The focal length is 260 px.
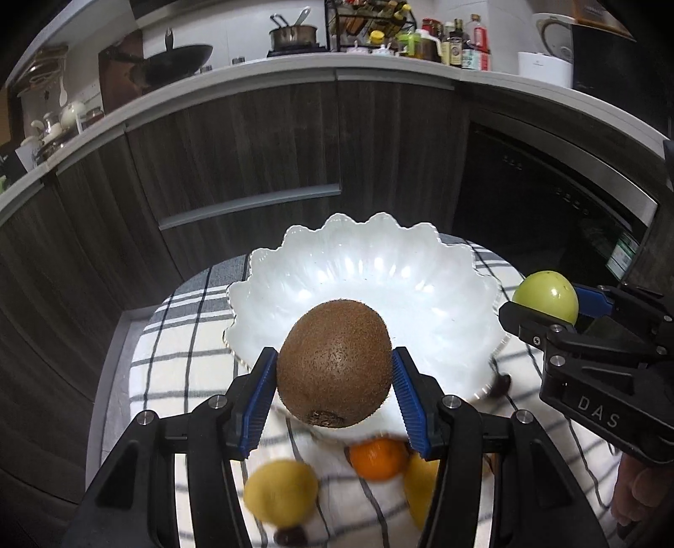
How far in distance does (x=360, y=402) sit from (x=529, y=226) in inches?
25.67

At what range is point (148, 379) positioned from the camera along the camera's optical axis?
0.809ft

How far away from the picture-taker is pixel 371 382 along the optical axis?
10.0 cm

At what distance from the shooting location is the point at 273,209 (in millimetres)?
736

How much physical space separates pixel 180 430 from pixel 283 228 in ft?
2.522

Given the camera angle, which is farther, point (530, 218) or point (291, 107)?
point (291, 107)

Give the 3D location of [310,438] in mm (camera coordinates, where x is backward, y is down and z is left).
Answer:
(-198, 132, 20)

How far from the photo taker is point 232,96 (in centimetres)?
48.3

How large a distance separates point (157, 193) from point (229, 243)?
294 mm

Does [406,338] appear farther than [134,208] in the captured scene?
No

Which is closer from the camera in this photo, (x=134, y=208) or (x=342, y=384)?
(x=342, y=384)

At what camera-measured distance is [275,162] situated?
64.1 centimetres

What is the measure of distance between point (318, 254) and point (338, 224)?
5.1 cm

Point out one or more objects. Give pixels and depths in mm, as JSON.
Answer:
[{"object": "orange", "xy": [376, 458], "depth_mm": 164}, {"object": "checked cloth", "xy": [177, 371], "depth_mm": 258}, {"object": "white scalloped bowl", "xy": [371, 269], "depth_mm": 349}, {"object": "blurred lemon", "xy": [279, 493], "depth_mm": 134}, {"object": "brown kiwi", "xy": [334, 362], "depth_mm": 98}]

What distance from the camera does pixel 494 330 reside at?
0.707 feet

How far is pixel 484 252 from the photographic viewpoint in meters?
0.392

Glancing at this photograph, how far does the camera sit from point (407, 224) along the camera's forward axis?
2.851 ft

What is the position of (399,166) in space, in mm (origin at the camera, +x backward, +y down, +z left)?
(-711, -368, -203)
